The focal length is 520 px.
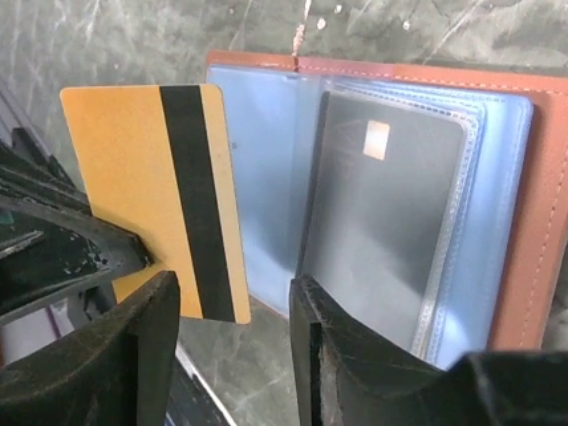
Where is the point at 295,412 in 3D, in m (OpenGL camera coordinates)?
(0.005, -0.087, -0.227)

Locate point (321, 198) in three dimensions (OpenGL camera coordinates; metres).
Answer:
(0.013, 0.005, -0.181)

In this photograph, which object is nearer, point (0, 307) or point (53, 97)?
point (0, 307)

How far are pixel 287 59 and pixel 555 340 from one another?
126mm

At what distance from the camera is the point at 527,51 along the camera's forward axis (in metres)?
0.133

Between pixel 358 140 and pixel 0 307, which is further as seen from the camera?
pixel 0 307

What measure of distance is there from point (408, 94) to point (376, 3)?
34 millimetres

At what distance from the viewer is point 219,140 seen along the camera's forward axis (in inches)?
5.79

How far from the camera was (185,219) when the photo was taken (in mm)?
165

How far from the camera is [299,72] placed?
0.188 m

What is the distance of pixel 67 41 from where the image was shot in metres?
0.369

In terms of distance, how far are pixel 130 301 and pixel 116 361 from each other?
0.116 feet

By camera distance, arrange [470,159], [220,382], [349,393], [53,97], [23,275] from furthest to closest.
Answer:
1. [53,97]
2. [220,382]
3. [23,275]
4. [470,159]
5. [349,393]

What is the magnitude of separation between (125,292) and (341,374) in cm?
13.2

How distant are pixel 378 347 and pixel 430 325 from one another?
0.071 metres

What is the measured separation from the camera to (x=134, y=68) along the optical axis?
11.61 inches

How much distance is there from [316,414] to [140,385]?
35mm

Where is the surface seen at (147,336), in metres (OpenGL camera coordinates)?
(-0.028, -0.025, -0.105)

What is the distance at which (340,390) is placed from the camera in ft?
0.217

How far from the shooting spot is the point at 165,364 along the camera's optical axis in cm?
12.5

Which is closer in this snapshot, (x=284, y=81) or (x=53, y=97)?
(x=284, y=81)

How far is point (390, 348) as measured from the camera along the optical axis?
0.293ft

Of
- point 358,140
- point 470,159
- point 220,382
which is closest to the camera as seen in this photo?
point 470,159
